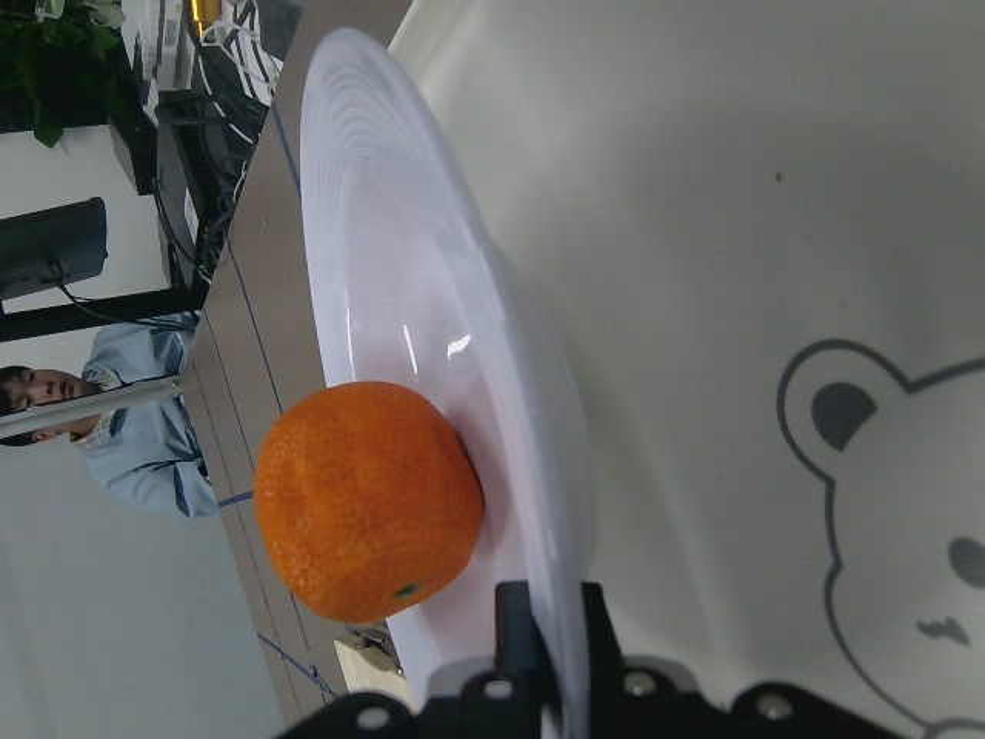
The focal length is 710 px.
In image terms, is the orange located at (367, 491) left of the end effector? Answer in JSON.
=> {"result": true}
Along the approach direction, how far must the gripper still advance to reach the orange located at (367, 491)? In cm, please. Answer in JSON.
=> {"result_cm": 1.1}
